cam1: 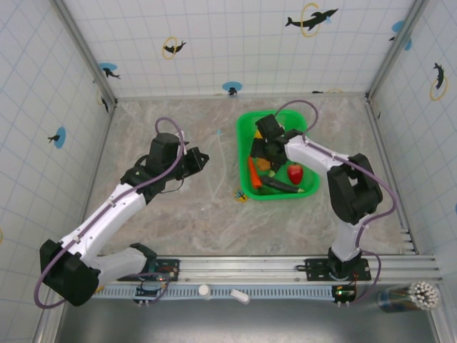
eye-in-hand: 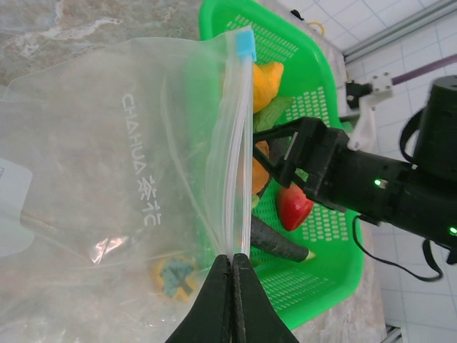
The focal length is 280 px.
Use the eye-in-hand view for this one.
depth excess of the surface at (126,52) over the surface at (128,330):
5.6 centimetres
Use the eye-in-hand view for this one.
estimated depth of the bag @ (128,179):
29.8 centimetres
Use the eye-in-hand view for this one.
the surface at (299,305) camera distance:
31.1 centimetres
